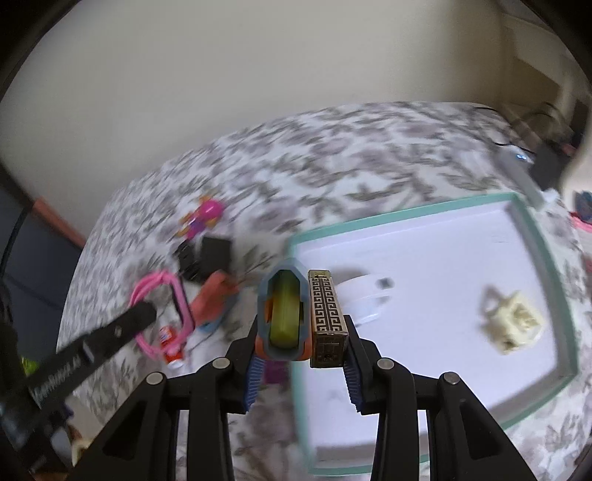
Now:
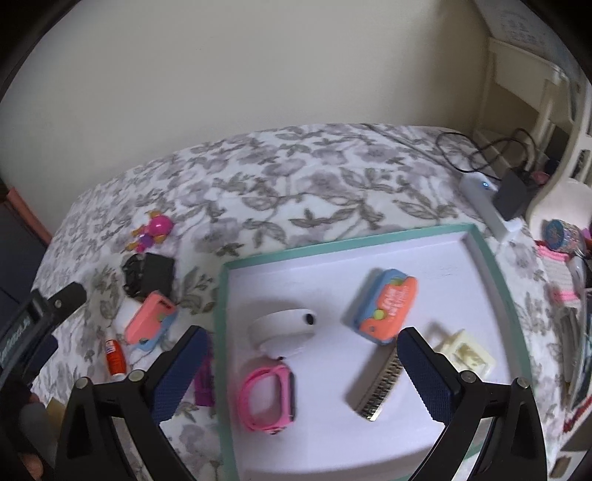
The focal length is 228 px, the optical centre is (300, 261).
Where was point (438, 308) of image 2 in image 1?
[492, 273]
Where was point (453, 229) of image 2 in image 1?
[499, 199]
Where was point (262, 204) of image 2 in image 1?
[316, 181]
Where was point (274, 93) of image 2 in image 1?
[308, 77]
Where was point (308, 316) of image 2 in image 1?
[382, 282]
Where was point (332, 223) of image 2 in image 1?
[388, 196]
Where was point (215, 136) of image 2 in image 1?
[253, 122]
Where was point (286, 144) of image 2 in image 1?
[328, 124]
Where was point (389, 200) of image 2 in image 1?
[436, 173]
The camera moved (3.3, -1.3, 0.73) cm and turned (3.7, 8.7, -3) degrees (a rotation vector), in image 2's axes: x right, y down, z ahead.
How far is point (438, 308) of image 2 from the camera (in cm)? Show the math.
In image 1: (492, 273)
Lens distortion: too large to triangulate
Estimated depth ≈ 19.8 cm
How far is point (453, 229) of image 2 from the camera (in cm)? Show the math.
In image 1: (499, 199)
Lens distortion: too large to triangulate
Estimated depth ≈ 22.0 cm
